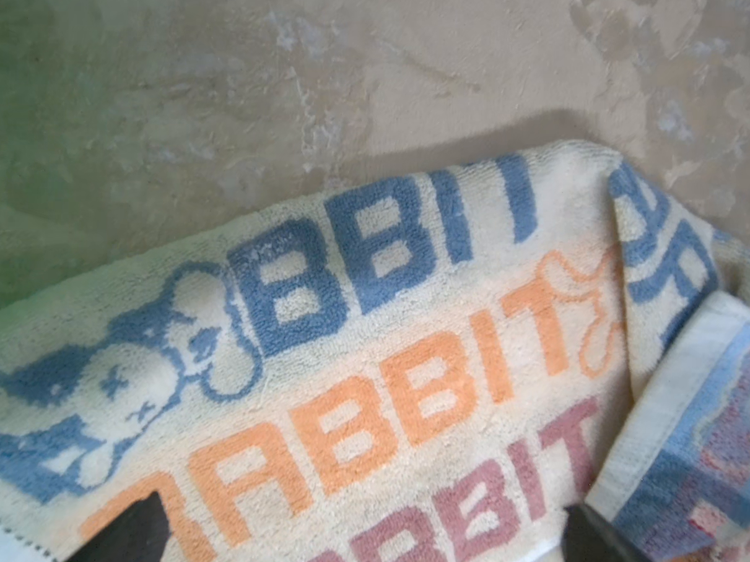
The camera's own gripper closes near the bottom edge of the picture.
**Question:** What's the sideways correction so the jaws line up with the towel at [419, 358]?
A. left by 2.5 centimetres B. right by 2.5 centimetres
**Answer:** B

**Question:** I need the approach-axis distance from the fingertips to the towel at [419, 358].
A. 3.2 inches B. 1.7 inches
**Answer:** A

